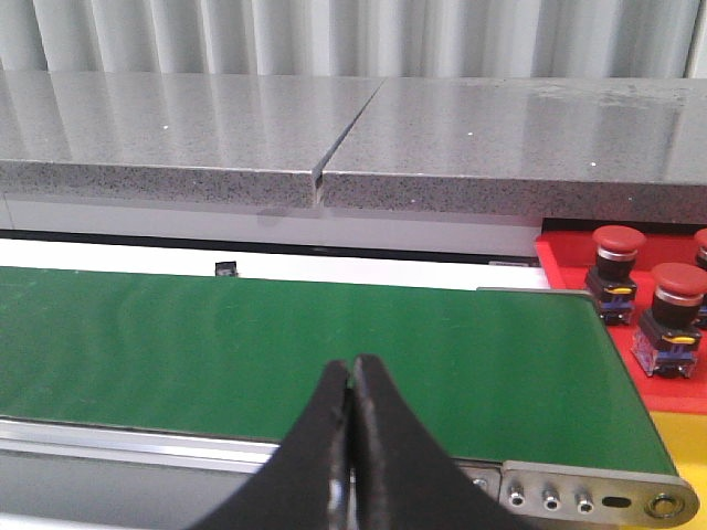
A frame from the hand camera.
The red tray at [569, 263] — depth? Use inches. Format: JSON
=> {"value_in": 21.0}
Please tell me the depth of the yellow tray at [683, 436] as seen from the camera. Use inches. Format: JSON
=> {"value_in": 12.6}
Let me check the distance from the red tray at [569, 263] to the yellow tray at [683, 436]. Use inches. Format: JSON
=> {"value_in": 9.2}
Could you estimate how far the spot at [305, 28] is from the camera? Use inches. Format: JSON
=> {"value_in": 42.7}
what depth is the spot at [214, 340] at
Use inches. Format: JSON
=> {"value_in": 12.8}
